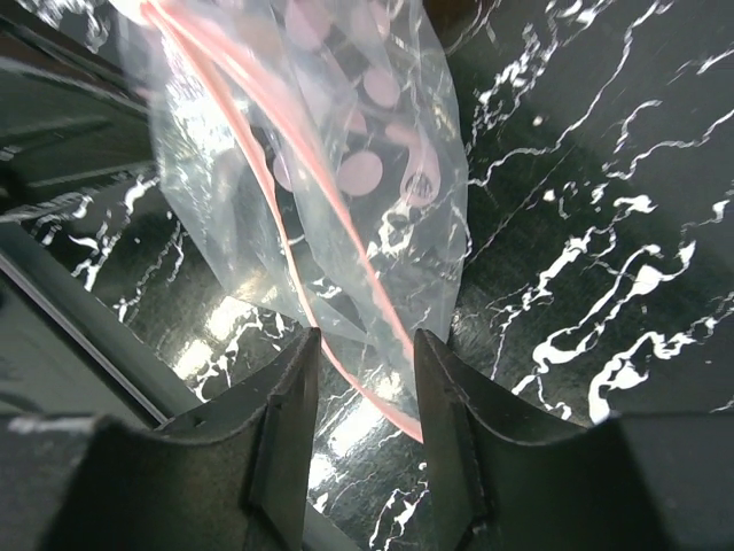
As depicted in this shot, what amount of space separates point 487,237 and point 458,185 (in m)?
0.039

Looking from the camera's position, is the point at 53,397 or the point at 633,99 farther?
the point at 53,397

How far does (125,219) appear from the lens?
1.050ft

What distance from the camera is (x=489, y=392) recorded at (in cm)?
9.2

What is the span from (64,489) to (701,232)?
0.336m

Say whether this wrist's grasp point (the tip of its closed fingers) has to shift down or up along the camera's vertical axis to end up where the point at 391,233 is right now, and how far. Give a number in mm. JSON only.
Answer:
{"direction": "up", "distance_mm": 50}

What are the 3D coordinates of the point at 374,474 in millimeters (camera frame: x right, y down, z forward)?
(2, 128, 296)

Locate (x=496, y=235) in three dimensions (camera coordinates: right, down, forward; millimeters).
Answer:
(80, -29, 290)

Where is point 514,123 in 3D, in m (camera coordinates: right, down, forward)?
(0.093, -0.102, 0.290)

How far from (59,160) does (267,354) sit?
0.588 feet

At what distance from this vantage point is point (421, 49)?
29.7 cm

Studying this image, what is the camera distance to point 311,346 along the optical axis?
12.9 cm

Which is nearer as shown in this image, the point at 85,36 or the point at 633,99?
the point at 633,99

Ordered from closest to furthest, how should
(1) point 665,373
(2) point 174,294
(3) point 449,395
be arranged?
(3) point 449,395, (1) point 665,373, (2) point 174,294

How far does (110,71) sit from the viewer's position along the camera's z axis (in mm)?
156

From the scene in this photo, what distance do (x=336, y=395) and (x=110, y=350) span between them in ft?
0.553

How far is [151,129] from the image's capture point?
16.1cm

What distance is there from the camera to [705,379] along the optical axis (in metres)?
0.274

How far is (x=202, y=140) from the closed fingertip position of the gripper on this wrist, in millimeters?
95

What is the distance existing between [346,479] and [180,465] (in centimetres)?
27.8

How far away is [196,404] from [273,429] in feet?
0.860

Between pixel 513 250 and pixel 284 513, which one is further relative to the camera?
pixel 513 250

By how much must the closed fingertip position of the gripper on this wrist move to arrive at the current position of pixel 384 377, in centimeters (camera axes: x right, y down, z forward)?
(1.0, 4.4, 14.7)

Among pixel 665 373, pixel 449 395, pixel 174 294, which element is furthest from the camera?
pixel 174 294

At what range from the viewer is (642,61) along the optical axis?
0.924ft

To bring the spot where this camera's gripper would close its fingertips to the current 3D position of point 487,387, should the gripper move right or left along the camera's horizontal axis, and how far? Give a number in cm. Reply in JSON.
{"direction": "right", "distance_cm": 2.7}

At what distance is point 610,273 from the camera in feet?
0.924
